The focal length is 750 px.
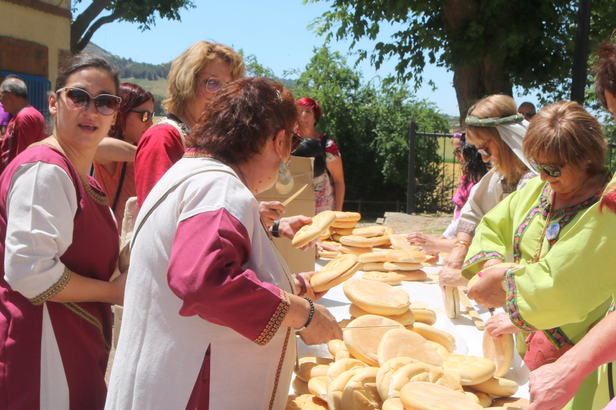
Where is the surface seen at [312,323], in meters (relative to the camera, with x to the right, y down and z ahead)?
(0.01, 0.29, 1.81)

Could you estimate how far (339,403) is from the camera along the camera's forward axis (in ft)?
6.53

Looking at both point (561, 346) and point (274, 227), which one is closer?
point (561, 346)

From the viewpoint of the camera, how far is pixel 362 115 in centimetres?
1735

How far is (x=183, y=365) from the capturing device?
1.82 meters

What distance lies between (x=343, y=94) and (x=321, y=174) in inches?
478

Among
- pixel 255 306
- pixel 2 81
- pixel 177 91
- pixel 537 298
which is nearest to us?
pixel 255 306

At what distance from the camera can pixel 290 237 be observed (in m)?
3.50

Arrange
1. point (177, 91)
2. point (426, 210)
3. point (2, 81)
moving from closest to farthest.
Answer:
point (177, 91) < point (2, 81) < point (426, 210)

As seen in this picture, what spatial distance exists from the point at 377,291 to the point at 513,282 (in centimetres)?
89

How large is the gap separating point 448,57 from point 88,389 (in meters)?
11.4

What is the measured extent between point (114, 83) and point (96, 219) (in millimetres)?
514

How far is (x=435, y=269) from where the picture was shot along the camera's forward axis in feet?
13.6

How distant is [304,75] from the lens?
58.8 feet

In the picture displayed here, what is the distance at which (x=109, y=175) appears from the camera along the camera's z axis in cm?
403

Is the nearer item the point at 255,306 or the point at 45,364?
the point at 255,306

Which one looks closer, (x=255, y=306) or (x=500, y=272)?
(x=255, y=306)

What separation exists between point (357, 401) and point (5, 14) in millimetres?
11159

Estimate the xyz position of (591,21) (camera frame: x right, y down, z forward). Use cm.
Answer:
(482, -313, 1272)

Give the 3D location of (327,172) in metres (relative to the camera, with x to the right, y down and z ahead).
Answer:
(0.15, -0.25, 5.70)

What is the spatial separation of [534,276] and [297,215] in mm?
2008

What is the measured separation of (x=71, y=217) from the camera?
2198 mm

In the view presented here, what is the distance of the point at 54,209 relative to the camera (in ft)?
7.06
